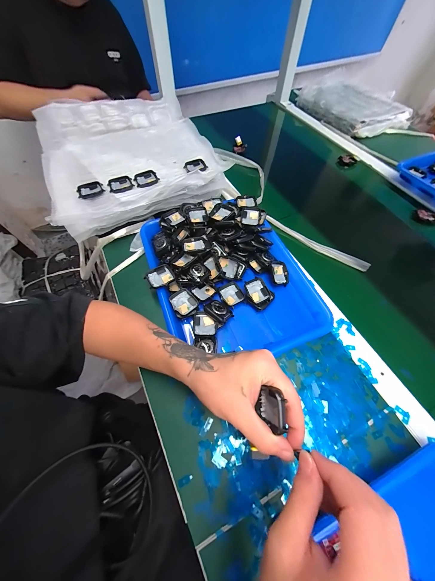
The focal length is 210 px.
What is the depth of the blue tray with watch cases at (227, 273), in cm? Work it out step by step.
Edge pixels: (142, 227), (331, 330)
Physical span ≈ 38.9 cm
Span in pixels = sqrt((331 - 142)^2 + (330 - 227)^2) = 215 px
Distance from the camera = focal length * physical span / span in pixels = 210 * 38.9 / 215 = 38.0 cm
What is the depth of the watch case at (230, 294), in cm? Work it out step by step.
Edge pixels: (225, 284), (236, 304)
Physical span ≈ 4.1 cm
Span in pixels = sqrt((236 - 225)^2 + (304 - 284)^2) = 23 px
Distance from the camera = focal length * physical span / span in pixels = 210 * 4.1 / 23 = 37.4 cm
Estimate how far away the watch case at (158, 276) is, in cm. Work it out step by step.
Edge pixels: (149, 283), (172, 270)
Physical span ≈ 4.5 cm
Span in pixels = sqrt((172 - 149)^2 + (283 - 270)^2) = 26 px
Distance from the camera = focal length * physical span / span in pixels = 210 * 4.5 / 26 = 36.3 cm
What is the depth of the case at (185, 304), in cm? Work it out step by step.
Edge pixels: (175, 292), (191, 314)
Physical span ≈ 4.6 cm
Span in pixels = sqrt((191 - 175)^2 + (314 - 292)^2) = 27 px
Distance from the camera = focal length * physical span / span in pixels = 210 * 4.6 / 27 = 35.8 cm
